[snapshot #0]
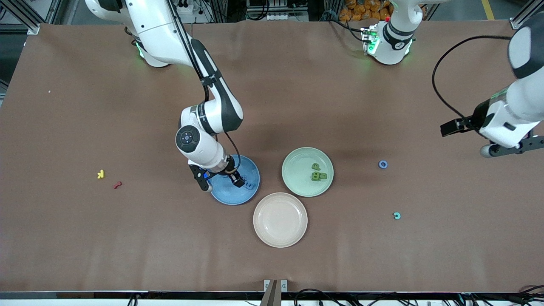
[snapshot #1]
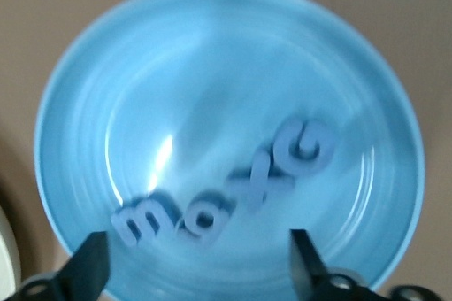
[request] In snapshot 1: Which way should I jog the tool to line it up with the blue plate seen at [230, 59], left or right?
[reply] right
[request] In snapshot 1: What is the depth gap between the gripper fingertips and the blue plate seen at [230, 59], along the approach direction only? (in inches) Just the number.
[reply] 0.9
